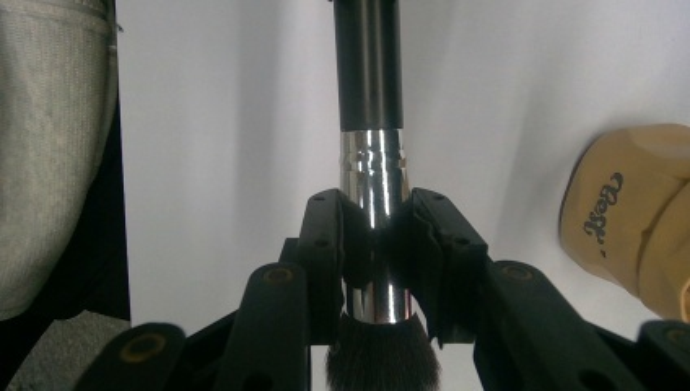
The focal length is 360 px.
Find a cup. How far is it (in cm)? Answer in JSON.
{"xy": [627, 214], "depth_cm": 15.5}
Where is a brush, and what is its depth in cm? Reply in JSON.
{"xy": [370, 98], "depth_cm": 8.1}
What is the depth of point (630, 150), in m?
0.163
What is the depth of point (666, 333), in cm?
5.7
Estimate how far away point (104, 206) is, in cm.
26.0
